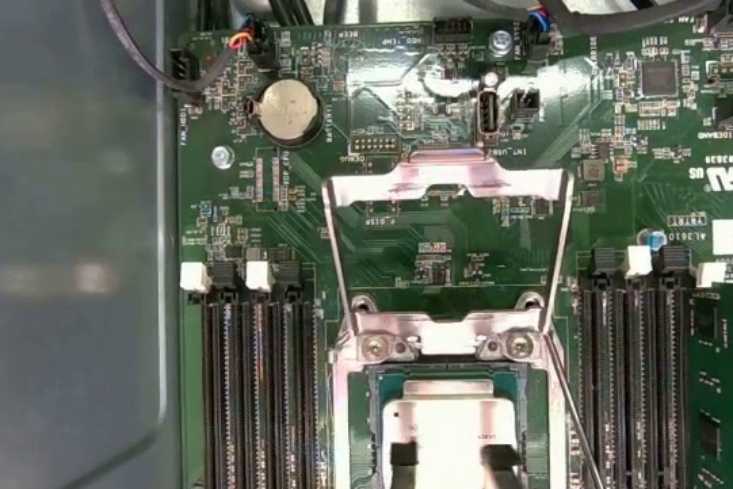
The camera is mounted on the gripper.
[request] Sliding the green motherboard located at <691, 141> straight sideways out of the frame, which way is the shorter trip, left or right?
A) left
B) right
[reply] B)
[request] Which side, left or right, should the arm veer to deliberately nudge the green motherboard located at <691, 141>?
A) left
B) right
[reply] B)
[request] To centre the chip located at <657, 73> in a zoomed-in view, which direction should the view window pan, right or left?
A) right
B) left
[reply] A)
